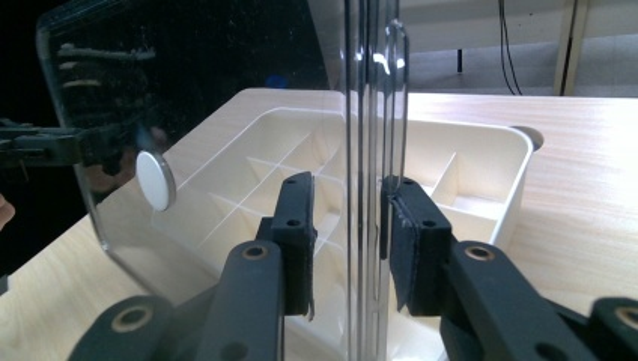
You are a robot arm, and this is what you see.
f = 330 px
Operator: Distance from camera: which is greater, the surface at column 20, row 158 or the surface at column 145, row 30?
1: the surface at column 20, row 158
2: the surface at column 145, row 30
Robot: 1
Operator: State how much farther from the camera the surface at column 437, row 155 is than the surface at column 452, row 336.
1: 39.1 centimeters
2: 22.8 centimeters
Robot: 2
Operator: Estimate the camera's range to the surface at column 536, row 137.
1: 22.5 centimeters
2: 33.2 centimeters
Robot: 2
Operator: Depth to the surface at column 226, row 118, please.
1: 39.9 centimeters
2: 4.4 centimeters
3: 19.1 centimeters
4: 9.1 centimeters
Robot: 3
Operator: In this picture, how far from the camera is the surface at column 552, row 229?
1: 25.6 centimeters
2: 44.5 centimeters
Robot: 1
